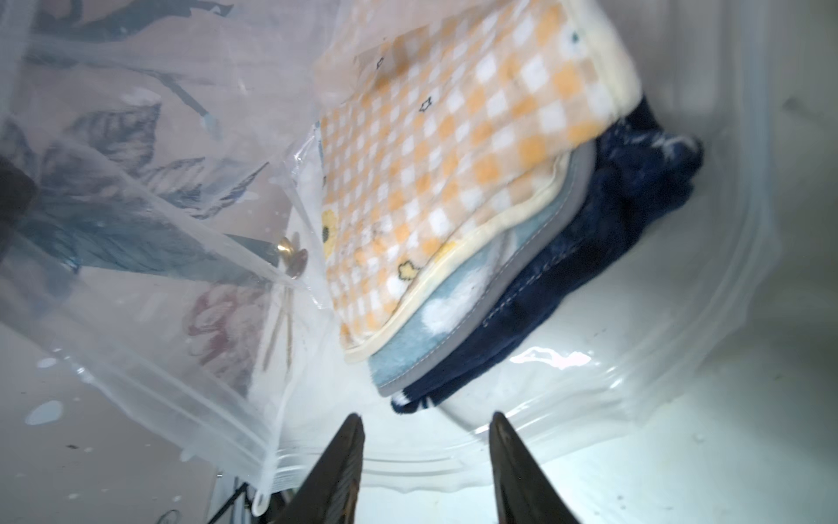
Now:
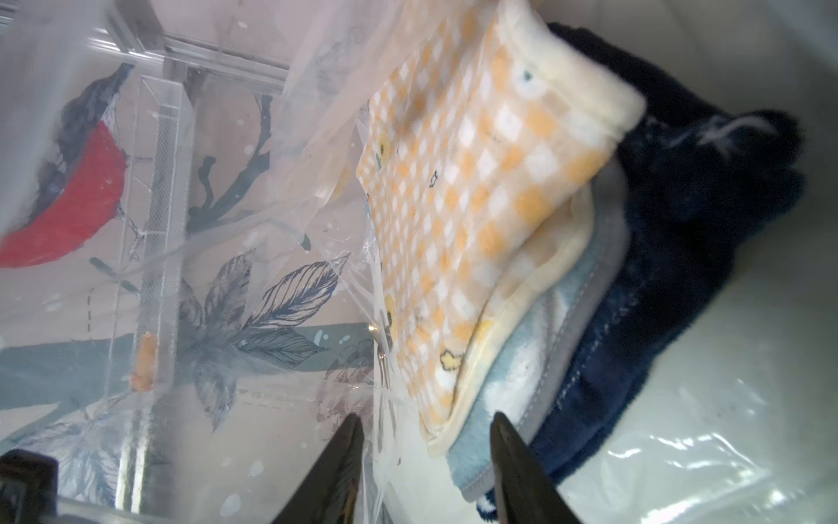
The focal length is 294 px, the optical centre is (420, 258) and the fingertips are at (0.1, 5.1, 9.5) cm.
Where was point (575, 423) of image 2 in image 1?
[498, 335]
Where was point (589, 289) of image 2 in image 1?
[540, 235]
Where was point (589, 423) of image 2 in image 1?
[510, 335]
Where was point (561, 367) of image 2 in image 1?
[497, 293]
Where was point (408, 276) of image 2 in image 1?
[369, 192]
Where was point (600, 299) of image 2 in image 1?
[545, 245]
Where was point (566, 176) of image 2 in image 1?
[567, 135]
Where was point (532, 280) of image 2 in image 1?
[504, 215]
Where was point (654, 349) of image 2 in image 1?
[574, 287]
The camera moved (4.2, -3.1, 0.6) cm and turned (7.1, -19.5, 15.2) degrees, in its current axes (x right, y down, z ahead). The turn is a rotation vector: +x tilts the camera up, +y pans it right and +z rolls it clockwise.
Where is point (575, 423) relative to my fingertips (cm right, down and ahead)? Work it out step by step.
Same point in image 1: (498, 335)
Lens distortion: small
Corrected for the turn = (498, 335) rotated by (-7.1, 19.5, -15.2) degrees = (655, 350)
Parallax in x = 655 − 575 = 80 px
Pixels from centre = 655 − 420 = 235 px
Depth = (focal length × move right − pixels from centre × move ahead) / parallax = (294 × 4.2 − 235 × 0.6) / 80 = (1234.8 − 141) / 80 = 1093.8 / 80 = 13.7 cm
Right of the camera ≈ 7.3 cm
Down from the camera ≈ 7.2 cm
Offset = (right, down, depth) − fingertips = (7.3, 7.2, 13.7) − (0.1, 5.1, 9.5) = (7.2, 2.1, 4.2) cm
Between the fingers? no
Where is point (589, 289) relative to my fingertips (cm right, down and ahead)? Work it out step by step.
Same point in image 1: (540, 235)
Lens distortion: small
Corrected for the turn = (540, 235) rotated by (-7.1, 19.5, -15.2) degrees = (670, 218)
Parallax in x = 670 − 589 = 81 px
Pixels from centre = 670 − 420 = 250 px
Depth = (focal length × move right − pixels from centre × move ahead) / parallax = (294 × 4.2 − 250 × 0.6) / 81 = (1234.8 − 150) / 81 = 1084.8 / 81 = 13.4 cm
Right of the camera = (x − centre x) × depth / focal length = (589 − 420) × 13.4 / 294 = 7.7 cm
Down from the camera = (y − centre y) × depth / focal length = (289 − 258) × 13.4 / 294 = 1.4 cm
Offset = (right, down, depth) − fingertips = (7.7, 1.4, 13.4) − (0.1, 5.1, 9.5) = (7.6, -3.7, 3.9) cm
Between the fingers? no
